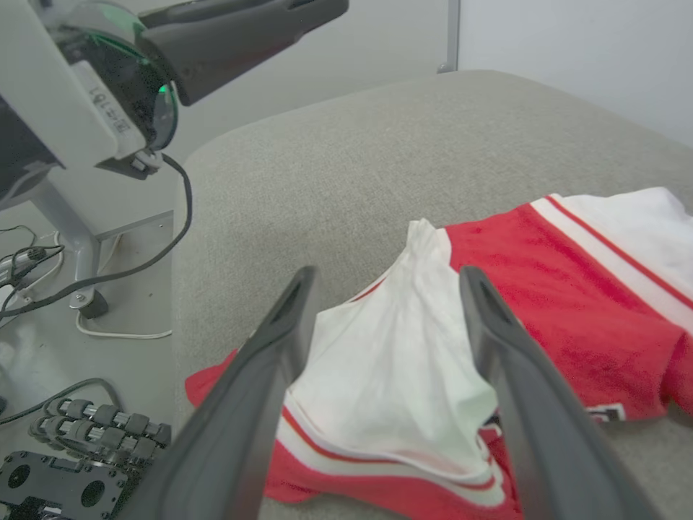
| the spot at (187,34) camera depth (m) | 0.193 |
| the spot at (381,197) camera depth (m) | 0.289 |
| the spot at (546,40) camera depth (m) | 0.568 |
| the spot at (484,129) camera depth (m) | 0.344 |
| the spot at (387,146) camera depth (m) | 0.347 |
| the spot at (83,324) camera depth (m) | 0.873 |
